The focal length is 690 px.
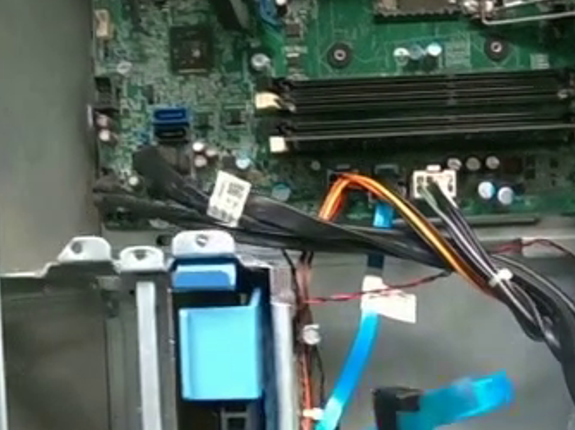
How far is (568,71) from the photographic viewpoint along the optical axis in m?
0.319

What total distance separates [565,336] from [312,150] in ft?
0.475

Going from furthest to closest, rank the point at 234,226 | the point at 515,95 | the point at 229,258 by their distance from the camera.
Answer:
1. the point at 515,95
2. the point at 234,226
3. the point at 229,258

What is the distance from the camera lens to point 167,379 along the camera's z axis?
19.8 centimetres

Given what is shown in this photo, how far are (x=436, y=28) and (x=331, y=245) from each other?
0.130 metres

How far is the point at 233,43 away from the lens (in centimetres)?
34.2

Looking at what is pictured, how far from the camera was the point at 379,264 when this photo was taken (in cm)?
28.8

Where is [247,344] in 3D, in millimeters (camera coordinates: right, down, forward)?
(-11, 37, 192)

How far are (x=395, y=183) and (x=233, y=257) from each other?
0.473 feet

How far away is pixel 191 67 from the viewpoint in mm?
341

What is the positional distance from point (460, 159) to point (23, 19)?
19.7cm

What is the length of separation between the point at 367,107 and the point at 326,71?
0.028 meters

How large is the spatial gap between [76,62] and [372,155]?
0.144 metres

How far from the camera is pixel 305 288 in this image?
0.277 metres

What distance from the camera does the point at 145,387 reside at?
7.68 inches

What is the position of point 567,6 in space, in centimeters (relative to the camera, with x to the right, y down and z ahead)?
(12.9, -9.6, 32.0)

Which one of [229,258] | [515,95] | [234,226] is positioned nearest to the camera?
[229,258]

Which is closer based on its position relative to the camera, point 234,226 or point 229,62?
point 234,226

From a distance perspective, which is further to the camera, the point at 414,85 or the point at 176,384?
the point at 414,85

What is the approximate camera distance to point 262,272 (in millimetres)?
206

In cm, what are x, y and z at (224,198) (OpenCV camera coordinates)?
(-2.4, -0.6, 26.6)

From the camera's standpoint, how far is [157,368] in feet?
0.641
